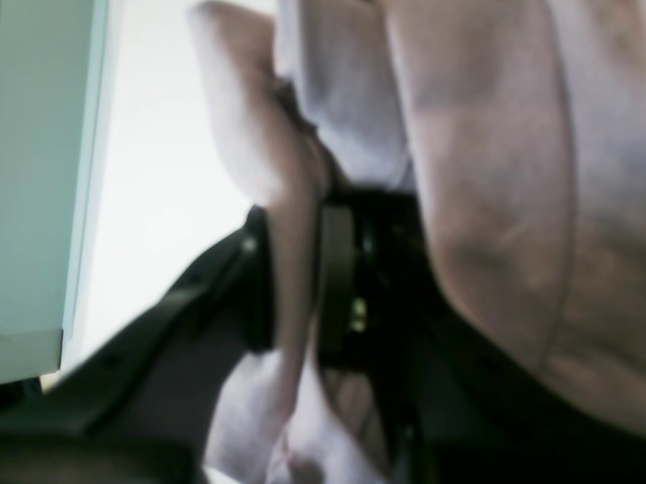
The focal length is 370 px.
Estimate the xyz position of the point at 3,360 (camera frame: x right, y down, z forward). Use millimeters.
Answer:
(-555, 206, 600)

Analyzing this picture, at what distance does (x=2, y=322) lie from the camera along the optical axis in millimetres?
567

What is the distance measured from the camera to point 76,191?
1.796 feet

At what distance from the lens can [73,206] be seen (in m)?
0.553

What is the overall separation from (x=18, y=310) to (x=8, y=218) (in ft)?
0.558

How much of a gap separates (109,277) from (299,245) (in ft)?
1.426

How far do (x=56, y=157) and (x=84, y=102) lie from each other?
90 mm

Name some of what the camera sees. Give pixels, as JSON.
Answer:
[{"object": "t-shirt", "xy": [497, 168]}]

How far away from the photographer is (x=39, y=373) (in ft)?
2.145

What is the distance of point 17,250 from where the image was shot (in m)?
0.531

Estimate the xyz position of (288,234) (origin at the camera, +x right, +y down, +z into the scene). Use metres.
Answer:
(-0.009, -0.002, 0.096)

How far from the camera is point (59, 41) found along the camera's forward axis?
17.67 inches

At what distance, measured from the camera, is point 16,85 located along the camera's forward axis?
1.465 feet

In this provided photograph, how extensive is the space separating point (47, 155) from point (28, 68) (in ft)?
0.372

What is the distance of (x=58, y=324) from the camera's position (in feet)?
2.064
